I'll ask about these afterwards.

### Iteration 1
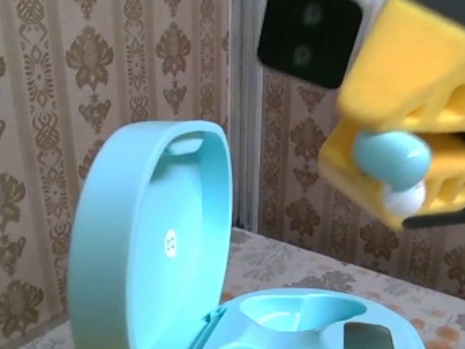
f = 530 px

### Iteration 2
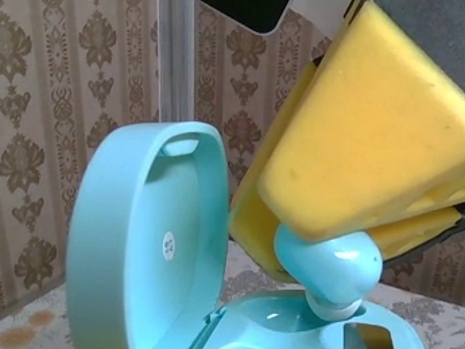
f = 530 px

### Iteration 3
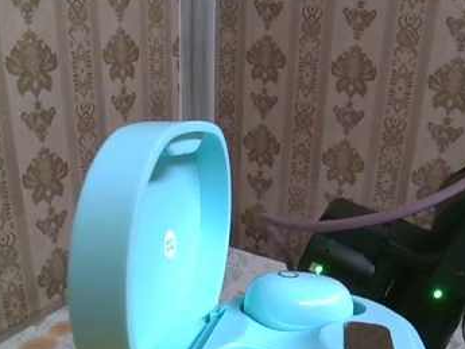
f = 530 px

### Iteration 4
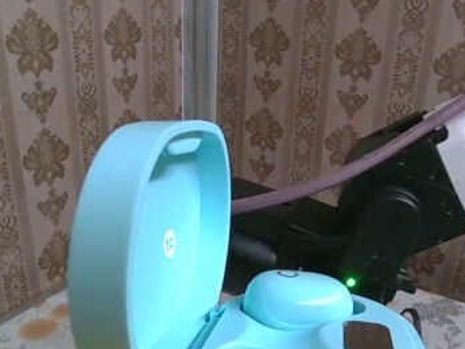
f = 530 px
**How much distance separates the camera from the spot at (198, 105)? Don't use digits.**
Thirty-five inches.

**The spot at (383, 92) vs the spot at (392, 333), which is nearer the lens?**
The spot at (392, 333).

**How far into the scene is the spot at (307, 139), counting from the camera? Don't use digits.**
Thirty-two inches.

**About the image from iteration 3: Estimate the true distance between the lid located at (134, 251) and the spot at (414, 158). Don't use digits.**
Twenty-eight inches.

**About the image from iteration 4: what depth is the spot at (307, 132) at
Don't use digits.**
Thirty-two inches.

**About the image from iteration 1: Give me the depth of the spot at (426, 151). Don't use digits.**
Five inches.

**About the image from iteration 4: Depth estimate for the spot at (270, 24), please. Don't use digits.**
Thirty-one inches.

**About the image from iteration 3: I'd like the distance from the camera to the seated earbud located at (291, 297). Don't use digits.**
Four inches.

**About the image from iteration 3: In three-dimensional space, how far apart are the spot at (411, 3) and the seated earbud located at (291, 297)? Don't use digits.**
Twenty-six inches.

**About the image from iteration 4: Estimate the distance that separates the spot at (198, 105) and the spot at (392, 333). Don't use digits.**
Thirty-two inches.

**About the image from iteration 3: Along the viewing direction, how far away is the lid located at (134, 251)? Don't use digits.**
Three inches.

